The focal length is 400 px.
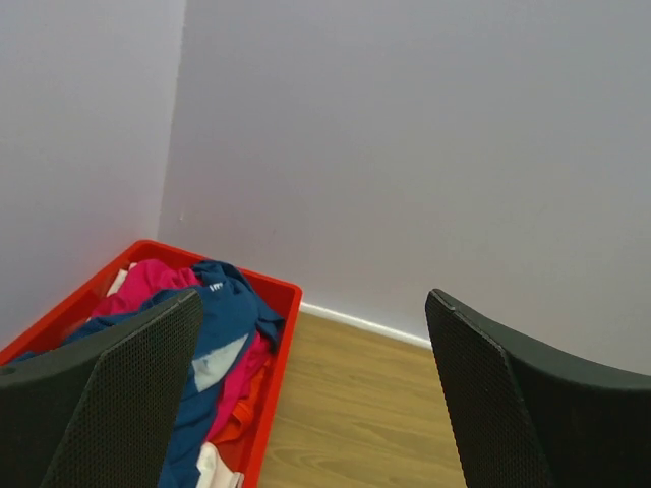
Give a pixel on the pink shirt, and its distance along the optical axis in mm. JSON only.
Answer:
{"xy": [143, 285], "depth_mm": 580}

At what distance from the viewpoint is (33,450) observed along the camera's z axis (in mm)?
67

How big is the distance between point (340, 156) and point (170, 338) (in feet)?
1.94

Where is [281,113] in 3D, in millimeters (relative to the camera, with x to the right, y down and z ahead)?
(-77, -223, 655)

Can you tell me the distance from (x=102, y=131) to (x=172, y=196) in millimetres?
263

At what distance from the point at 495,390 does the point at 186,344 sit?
0.10 meters

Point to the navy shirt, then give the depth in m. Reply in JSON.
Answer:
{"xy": [219, 330], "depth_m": 0.502}

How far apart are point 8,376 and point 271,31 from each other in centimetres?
64.0

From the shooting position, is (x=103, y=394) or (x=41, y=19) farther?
(x=41, y=19)

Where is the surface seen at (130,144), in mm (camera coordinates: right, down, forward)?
(-275, -145, 551)

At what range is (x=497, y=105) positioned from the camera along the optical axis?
24.66 inches

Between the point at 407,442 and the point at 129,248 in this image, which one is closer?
the point at 407,442

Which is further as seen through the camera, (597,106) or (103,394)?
(597,106)

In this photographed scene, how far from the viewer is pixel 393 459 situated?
53.7 cm

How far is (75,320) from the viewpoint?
0.51 meters

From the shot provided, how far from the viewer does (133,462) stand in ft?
0.32

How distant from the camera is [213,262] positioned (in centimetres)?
66.5

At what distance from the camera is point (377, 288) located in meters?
0.79

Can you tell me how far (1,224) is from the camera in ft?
1.18
